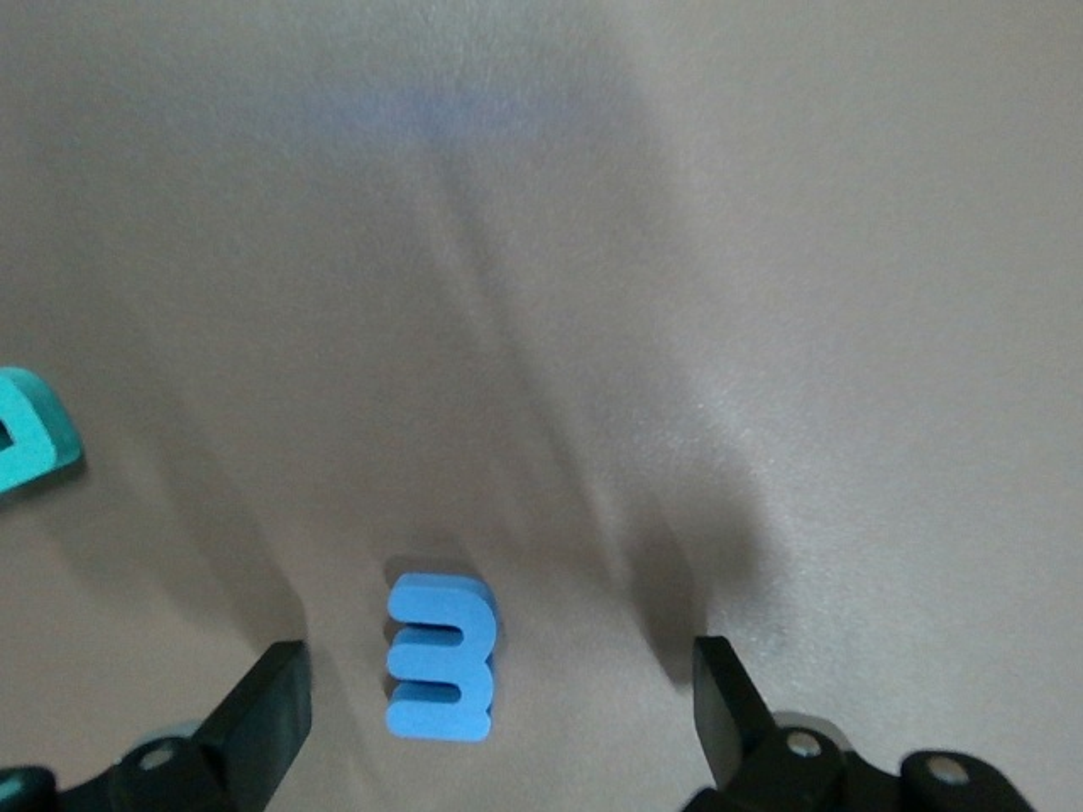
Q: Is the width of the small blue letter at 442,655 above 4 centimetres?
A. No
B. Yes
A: A
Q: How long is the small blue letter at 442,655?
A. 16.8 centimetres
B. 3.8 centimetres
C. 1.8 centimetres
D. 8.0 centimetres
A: B
